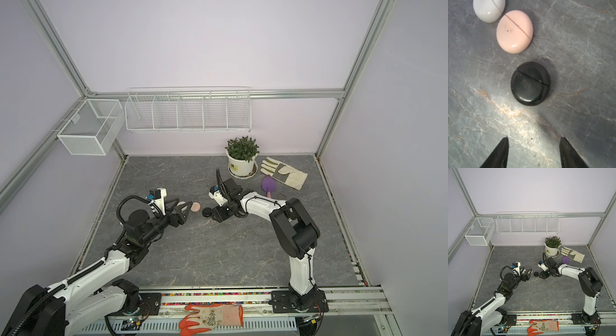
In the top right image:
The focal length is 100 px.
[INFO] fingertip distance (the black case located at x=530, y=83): 2.2 in.
